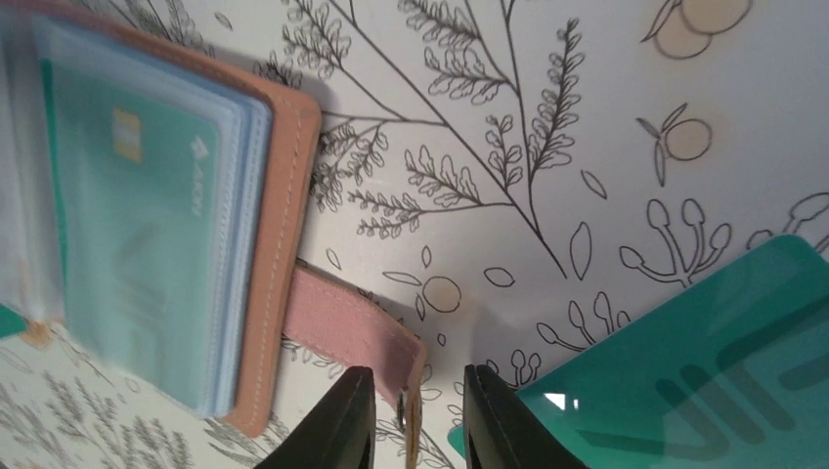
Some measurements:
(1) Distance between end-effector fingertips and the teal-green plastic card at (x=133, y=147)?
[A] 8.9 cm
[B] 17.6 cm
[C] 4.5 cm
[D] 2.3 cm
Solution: A
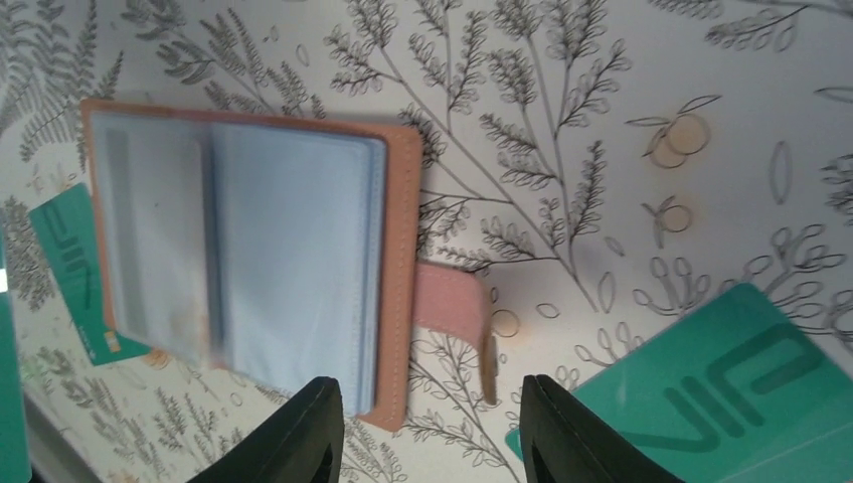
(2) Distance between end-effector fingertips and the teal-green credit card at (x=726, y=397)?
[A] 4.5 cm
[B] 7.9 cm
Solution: B
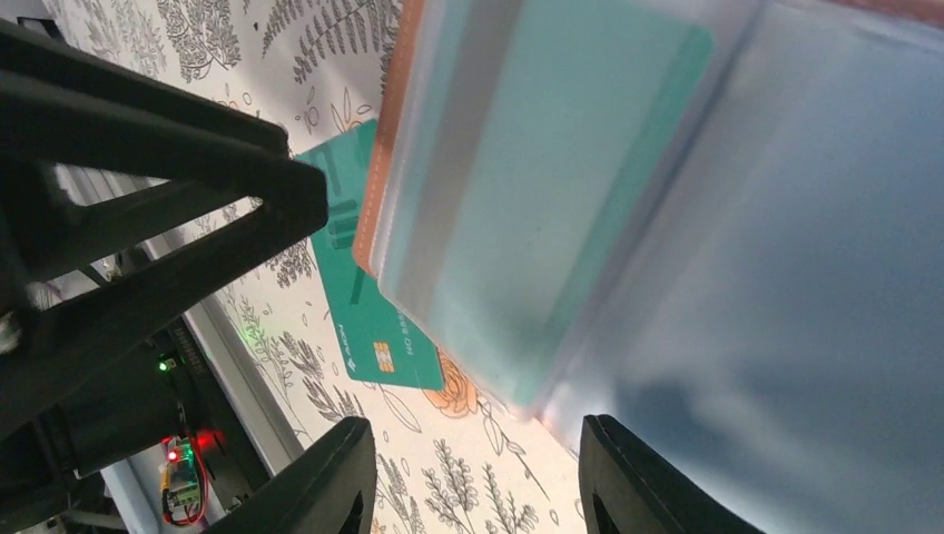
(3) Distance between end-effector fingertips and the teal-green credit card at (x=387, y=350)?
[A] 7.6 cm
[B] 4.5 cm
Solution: A
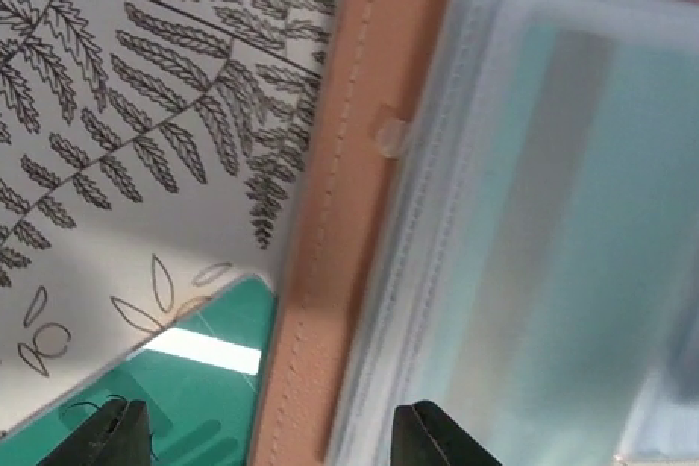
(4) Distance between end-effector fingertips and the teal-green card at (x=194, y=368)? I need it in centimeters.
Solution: 2.3 cm
